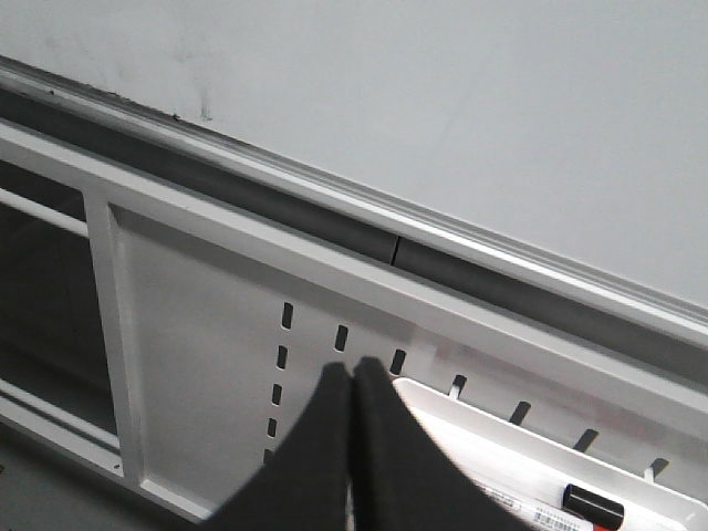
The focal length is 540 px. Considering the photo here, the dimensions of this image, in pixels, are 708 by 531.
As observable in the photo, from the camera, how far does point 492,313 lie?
298 mm

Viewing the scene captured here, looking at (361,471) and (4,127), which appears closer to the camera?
(361,471)

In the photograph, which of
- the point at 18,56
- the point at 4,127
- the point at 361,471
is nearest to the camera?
the point at 361,471

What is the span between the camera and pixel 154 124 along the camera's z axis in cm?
30.5

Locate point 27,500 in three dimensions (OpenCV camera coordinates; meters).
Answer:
(-0.549, 0.409, 0.904)

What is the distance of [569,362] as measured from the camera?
0.290m

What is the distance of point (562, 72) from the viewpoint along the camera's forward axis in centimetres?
21.8

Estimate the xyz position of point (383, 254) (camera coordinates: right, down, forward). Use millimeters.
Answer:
(14, 1, 306)

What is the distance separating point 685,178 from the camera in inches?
8.82

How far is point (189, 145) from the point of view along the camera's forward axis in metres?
0.301

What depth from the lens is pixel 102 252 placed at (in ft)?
1.254

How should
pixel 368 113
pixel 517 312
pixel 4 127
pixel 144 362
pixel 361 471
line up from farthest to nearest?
1. pixel 144 362
2. pixel 4 127
3. pixel 517 312
4. pixel 368 113
5. pixel 361 471

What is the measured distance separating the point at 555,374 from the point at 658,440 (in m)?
0.075

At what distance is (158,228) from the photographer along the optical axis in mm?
358

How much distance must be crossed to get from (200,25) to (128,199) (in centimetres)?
12.7

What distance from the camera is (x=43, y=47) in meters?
0.307

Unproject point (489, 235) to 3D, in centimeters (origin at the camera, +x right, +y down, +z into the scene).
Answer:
(6.5, -0.9, 26.9)

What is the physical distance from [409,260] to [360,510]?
0.225m

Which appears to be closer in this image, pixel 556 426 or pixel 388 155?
pixel 388 155

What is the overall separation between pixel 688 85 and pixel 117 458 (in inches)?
23.29

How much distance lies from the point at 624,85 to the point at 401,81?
91 mm

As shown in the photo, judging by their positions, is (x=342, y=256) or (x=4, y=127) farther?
(x=4, y=127)
